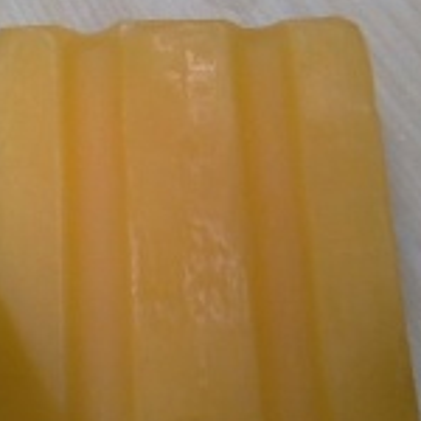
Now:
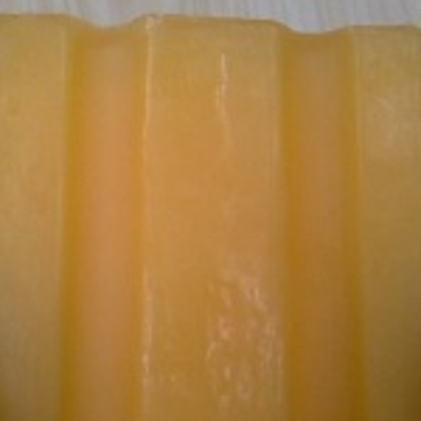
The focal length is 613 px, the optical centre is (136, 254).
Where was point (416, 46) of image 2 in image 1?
moved
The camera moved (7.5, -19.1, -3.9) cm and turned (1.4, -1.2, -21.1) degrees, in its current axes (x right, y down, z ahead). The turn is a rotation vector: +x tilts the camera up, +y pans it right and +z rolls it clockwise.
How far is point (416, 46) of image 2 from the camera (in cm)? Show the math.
Same point in image 1: it moved, so can't triangulate
Depth ≈ 8.4 cm
